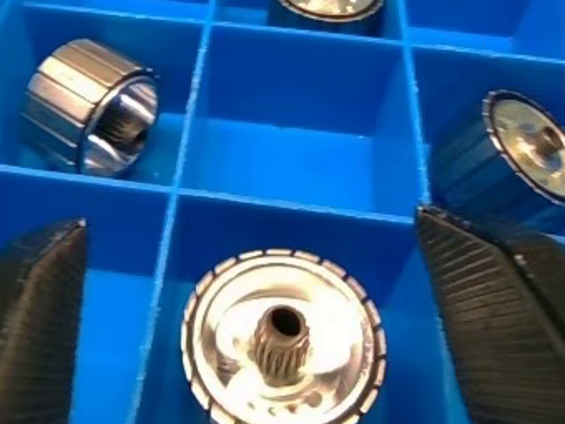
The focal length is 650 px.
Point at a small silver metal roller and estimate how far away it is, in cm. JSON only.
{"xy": [283, 340], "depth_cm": 12.0}
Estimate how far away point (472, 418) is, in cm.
8.5
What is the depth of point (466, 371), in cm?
8.8
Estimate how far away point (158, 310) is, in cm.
12.6
